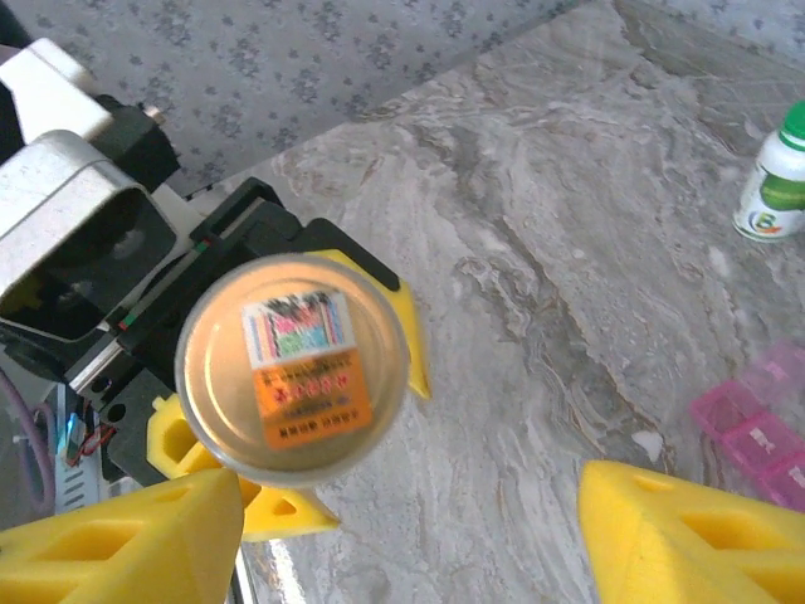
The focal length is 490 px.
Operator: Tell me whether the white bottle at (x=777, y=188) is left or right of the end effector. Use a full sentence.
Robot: The white bottle at (x=777, y=188) lies to the gripper's right.
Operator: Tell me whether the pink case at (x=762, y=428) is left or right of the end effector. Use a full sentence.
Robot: The pink case at (x=762, y=428) lies to the gripper's right.
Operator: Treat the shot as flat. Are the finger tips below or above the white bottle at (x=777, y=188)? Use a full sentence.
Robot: In the shot, the finger tips are below the white bottle at (x=777, y=188).
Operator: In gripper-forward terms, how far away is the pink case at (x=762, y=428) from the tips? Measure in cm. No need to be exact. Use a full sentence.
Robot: In the pointing direction, the distance still to close between the jaws and the pink case at (x=762, y=428) is 18 cm.
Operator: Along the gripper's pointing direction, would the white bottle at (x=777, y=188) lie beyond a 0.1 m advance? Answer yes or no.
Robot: yes
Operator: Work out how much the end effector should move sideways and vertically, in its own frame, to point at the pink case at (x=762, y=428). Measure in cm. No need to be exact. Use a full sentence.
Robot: The in-plane displacement from the gripper axis to the pink case at (x=762, y=428) amounts to 23 cm to the right and 13 cm down.
